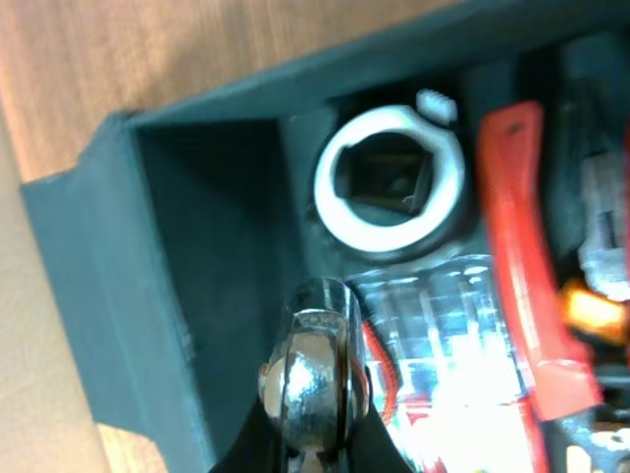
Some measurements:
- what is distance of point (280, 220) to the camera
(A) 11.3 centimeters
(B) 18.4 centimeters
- (B)
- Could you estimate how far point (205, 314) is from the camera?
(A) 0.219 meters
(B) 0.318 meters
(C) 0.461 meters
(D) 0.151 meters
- (D)
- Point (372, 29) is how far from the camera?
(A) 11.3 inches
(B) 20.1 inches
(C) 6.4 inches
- (C)
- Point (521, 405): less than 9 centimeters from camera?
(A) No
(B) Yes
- (A)
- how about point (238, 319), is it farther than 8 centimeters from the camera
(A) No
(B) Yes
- (B)
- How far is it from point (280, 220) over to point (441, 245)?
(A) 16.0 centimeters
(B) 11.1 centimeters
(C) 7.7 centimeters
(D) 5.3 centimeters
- (C)
